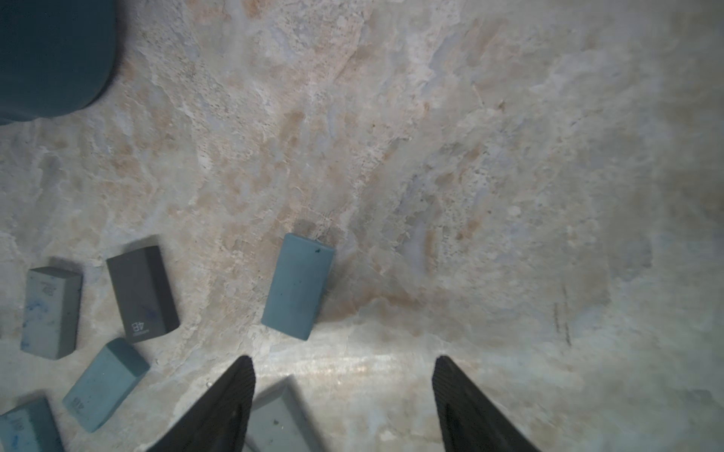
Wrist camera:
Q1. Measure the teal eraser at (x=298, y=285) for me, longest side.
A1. I'd put the teal eraser at (x=298, y=285) at 45mm.

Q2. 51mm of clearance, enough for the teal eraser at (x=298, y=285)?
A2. yes

